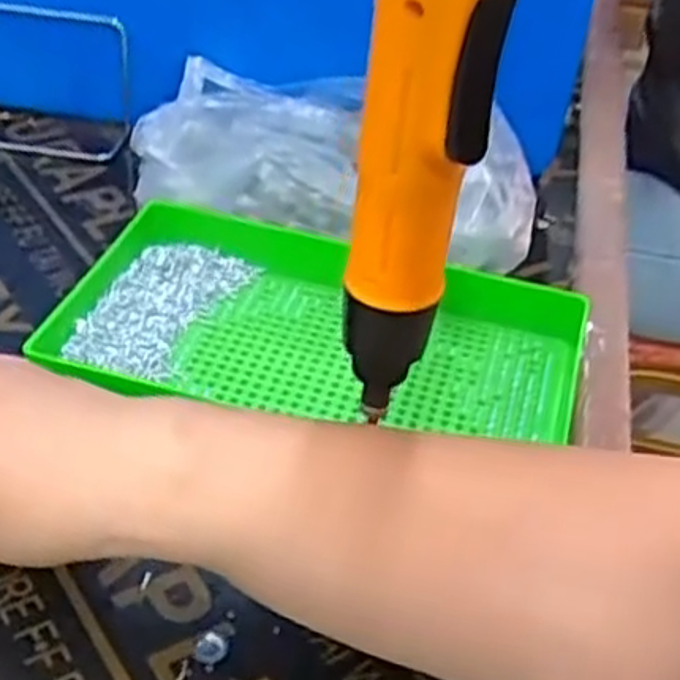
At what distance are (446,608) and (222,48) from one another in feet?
1.434

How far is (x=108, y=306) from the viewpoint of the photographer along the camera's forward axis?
20.43 inches

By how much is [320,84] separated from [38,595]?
391mm

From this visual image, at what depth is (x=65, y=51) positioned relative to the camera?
2.310 feet

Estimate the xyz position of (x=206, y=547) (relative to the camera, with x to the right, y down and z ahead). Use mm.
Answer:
(-44, 69, 334)

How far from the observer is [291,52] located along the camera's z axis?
64.4 centimetres

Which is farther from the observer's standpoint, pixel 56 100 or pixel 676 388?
pixel 676 388

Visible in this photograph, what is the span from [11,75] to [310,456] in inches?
19.62

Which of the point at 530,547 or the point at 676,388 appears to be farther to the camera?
the point at 676,388

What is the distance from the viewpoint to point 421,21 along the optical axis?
10.88 inches

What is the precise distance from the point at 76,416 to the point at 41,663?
10.6 centimetres

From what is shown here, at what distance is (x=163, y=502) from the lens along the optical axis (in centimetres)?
32.6

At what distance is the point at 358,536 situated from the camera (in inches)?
13.27

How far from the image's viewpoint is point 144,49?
2.246ft

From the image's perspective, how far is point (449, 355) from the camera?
1.741ft

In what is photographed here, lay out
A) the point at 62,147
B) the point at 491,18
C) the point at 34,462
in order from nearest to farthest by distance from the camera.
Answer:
the point at 491,18
the point at 34,462
the point at 62,147

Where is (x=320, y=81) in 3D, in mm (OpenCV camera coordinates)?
(-13, -164, 665)

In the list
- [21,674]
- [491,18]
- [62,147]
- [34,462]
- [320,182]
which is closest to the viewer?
[491,18]

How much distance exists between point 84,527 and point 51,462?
0.024 meters

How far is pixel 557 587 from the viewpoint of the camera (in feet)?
1.093

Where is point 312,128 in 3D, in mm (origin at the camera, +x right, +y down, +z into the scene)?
(-18, -135, 667)

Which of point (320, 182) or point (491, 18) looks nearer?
point (491, 18)

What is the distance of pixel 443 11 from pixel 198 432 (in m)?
0.152
